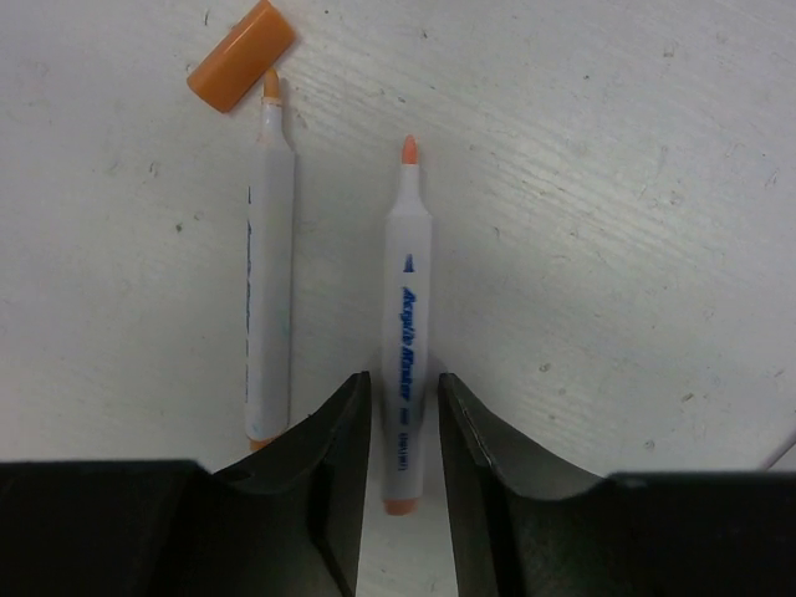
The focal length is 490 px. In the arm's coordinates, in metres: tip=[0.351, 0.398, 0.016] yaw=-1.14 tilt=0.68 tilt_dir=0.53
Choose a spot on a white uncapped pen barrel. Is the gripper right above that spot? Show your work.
White uncapped pen barrel: at (404, 312)
Spot straight below the gripper: (403, 365)
Error right in the image ≈ 0.001 m
Error up in the image ≈ 0.016 m
Image right, in the arm's axes = (cos(yaw), sin(yaw)) = (cos(-1.14), sin(-1.14)) = (0.418, -0.909)
Image up, in the arm's axes = (-sin(yaw), cos(yaw)) = (0.909, 0.418)
Move = error right * image right + error up * image up = 0.001 * (0.418, -0.909) + 0.016 * (0.909, 0.418) = (0.015, 0.006) m
New position = tip + move = (0.351, 0.398) + (0.015, 0.006) = (0.366, 0.404) m
Distance to move = sqrt(0.015^2 + 0.006^2) = 0.016 m
Lined up (within 0.02 m)? 0.016 < 0.02, so yes
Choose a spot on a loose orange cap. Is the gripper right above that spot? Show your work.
Loose orange cap: at (243, 56)
Spot straight below the gripper: (403, 365)
Error right in the image ≈ -0.041 m
Error up in the image ≈ 0.086 m
Image right, in the arm's axes = (cos(yaw), sin(yaw)) = (cos(-1.14), sin(-1.14)) = (0.418, -0.909)
Image up, in the arm's axes = (-sin(yaw), cos(yaw)) = (0.909, 0.418)
Move = error right * image right + error up * image up = -0.041 * (0.418, -0.909) + 0.086 * (0.909, 0.418) = (0.061, 0.073) m
New position = tip + move = (0.351, 0.398) + (0.061, 0.073) = (0.412, 0.471) m
Distance to move = sqrt(0.061^2 + 0.073^2) = 0.095 m
Lined up (within 0.02 m)? 0.095 >= 0.02, so no
